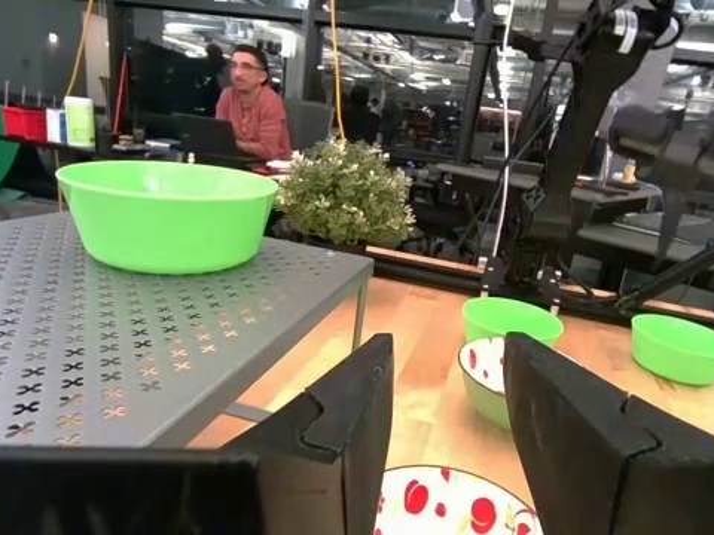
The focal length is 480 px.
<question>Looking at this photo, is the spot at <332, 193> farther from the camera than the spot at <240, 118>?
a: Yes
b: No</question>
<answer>b</answer>
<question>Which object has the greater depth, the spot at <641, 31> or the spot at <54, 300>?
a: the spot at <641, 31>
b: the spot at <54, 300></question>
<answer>a</answer>
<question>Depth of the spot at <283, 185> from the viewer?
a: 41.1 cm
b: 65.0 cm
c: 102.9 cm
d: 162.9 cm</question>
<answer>b</answer>
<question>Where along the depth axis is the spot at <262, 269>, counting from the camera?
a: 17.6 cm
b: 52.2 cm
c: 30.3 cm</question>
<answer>c</answer>
